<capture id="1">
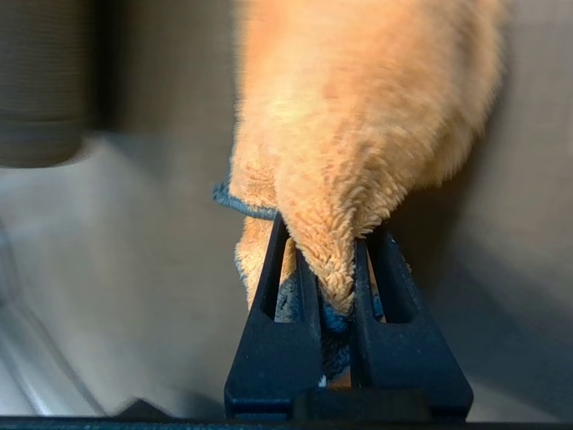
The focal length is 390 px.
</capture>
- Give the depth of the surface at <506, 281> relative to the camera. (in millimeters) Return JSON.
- {"answer_mm": 129}
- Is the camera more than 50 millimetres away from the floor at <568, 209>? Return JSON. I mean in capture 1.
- {"answer": true}
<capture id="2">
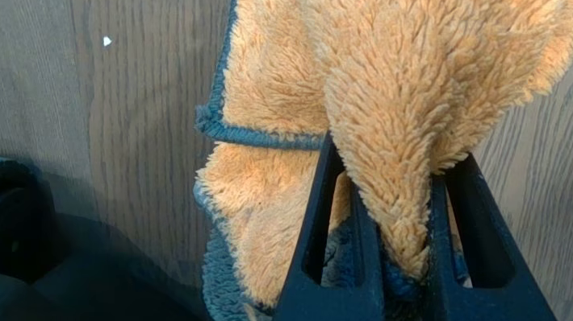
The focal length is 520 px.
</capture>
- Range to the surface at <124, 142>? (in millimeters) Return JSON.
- {"answer_mm": 501}
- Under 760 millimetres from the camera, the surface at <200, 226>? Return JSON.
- {"answer": true}
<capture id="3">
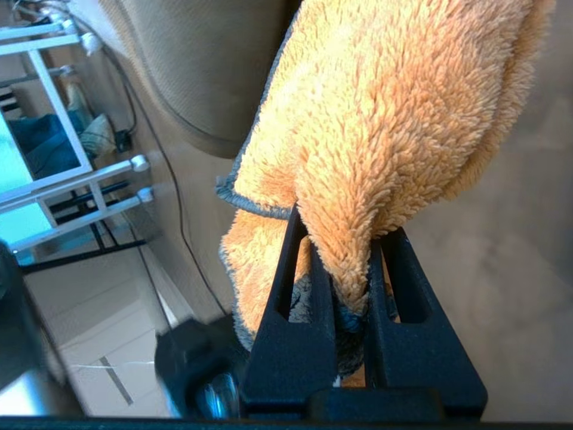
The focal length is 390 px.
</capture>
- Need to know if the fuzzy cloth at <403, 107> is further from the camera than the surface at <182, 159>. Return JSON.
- {"answer": false}
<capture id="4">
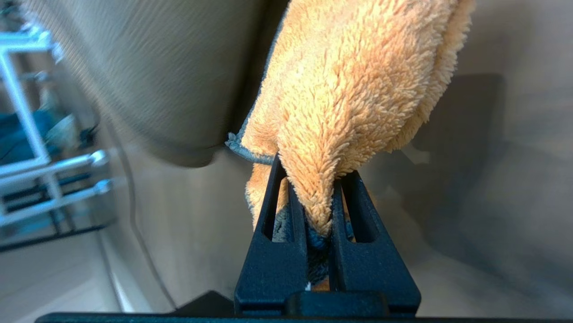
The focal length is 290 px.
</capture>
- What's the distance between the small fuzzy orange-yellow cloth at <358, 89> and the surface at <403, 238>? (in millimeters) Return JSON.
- {"answer_mm": 175}
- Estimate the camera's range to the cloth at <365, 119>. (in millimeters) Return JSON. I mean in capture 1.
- {"answer_mm": 93}
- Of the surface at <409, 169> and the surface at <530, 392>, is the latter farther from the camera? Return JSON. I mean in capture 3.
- {"answer": true}
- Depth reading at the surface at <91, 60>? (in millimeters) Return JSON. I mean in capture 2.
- {"answer_mm": 468}
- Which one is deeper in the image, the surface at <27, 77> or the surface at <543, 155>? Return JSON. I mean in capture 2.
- {"answer": "surface at <27, 77>"}
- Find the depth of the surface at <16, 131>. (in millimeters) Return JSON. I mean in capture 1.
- {"answer_mm": 190}
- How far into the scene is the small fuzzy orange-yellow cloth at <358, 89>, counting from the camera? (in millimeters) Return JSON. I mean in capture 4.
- {"answer_mm": 89}
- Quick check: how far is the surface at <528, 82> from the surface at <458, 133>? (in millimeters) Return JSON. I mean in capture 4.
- {"answer_mm": 42}
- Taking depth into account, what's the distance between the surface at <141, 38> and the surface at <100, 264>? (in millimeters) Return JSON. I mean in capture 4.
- {"answer_mm": 2215}
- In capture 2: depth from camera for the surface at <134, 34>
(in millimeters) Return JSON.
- {"answer_mm": 445}
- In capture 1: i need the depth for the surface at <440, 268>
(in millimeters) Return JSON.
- {"answer_mm": 144}
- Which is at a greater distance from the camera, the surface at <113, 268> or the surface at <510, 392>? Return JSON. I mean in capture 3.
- {"answer": "surface at <113, 268>"}
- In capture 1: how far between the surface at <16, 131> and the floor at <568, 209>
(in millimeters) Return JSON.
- {"answer_mm": 232}
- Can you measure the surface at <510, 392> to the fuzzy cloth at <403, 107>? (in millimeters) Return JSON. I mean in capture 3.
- {"answer_mm": 350}
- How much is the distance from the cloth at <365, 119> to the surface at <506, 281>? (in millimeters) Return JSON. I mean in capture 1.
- {"answer_mm": 81}
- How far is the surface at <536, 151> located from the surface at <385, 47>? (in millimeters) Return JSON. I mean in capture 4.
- {"answer_mm": 123}
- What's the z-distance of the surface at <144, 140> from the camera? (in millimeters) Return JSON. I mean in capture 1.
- {"answer_mm": 241}
